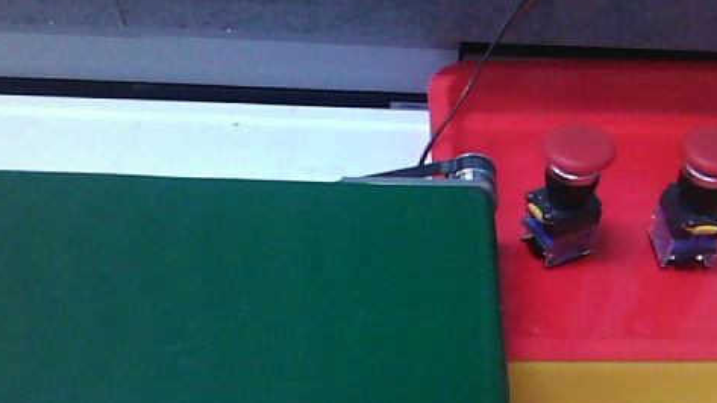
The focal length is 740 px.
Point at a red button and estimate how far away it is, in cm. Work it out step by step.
Pixel: (578, 149)
Endpoints: (544, 150), (614, 150)
Span in the image = 614 − 544 = 70 px
Physical span ≈ 3.5 cm
Depth = focal length × physical span ÷ span in the image = 740 × 3.5 ÷ 70 = 37.0 cm
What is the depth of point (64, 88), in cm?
53.7
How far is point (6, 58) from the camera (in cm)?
52.0
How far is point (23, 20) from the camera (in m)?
0.483
